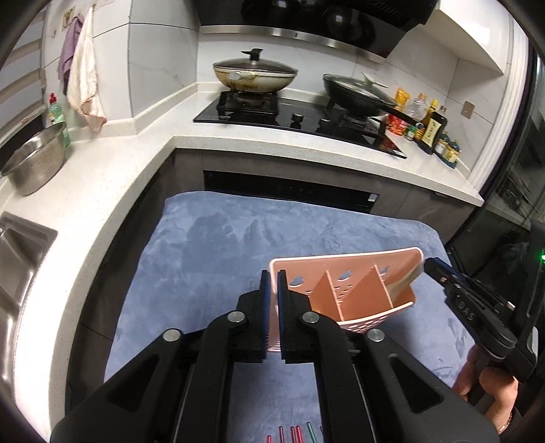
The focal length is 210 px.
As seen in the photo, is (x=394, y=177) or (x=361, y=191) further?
(x=361, y=191)

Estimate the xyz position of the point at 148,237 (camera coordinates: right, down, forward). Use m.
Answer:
(-0.320, 0.042, 0.470)

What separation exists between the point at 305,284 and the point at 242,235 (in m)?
0.185

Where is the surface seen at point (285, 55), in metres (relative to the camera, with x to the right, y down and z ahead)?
(0.058, -0.795, 0.776)

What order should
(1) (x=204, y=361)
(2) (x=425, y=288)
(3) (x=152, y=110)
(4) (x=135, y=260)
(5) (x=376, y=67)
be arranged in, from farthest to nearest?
(5) (x=376, y=67) → (3) (x=152, y=110) → (4) (x=135, y=260) → (2) (x=425, y=288) → (1) (x=204, y=361)

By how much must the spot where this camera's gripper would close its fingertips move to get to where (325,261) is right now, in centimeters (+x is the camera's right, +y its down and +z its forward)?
(5.0, 0.4, 6.4)

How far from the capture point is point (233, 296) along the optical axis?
0.963ft

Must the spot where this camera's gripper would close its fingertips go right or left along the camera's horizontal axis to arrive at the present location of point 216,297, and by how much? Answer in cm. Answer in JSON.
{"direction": "left", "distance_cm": 8.4}

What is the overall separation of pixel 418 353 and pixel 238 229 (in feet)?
1.327

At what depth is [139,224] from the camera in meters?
0.406

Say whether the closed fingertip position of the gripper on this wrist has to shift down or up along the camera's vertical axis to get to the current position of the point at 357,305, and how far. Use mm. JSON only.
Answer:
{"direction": "down", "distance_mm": 73}

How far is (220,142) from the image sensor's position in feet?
1.725

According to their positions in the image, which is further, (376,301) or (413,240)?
(413,240)

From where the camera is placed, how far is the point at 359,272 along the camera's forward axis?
0.724 ft

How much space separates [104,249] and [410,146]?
1149 millimetres

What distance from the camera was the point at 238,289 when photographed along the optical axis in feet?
0.991

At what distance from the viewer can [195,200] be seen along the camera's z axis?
16.31 inches

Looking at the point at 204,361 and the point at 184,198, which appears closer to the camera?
the point at 204,361

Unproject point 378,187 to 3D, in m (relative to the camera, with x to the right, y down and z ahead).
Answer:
(0.357, -0.112, 0.638)

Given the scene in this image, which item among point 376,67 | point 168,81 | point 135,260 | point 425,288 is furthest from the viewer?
point 376,67

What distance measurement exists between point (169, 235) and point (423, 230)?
606mm

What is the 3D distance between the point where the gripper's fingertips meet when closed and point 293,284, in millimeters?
101

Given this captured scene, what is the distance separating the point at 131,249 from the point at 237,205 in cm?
25.9

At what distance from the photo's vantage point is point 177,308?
265 millimetres

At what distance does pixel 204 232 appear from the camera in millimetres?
364

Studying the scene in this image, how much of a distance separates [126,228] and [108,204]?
69 mm

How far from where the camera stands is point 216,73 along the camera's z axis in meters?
0.593
